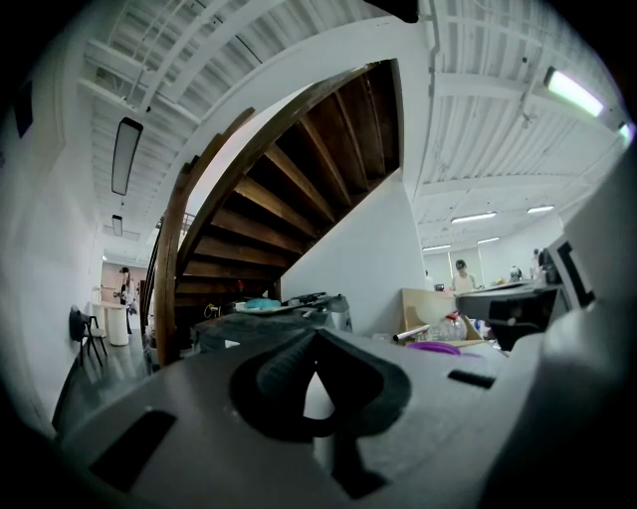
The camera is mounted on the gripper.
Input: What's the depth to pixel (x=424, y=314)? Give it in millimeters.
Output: 1094
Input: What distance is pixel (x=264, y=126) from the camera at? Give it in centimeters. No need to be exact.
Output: 70
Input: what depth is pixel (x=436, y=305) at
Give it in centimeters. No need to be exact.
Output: 113
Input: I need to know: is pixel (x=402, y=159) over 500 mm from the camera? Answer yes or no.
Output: Yes.
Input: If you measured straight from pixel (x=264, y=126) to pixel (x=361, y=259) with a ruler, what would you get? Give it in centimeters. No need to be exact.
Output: 147
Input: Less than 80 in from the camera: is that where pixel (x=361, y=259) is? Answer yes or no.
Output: Yes.
